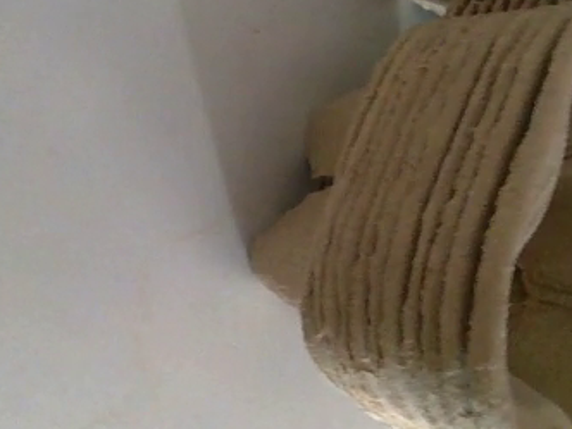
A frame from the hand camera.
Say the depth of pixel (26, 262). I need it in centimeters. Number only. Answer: 15
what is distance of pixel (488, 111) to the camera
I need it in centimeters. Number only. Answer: 14
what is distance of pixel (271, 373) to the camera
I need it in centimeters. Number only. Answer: 21
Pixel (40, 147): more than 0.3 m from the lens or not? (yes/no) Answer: no
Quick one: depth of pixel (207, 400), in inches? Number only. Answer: 8
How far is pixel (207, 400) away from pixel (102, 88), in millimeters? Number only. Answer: 92
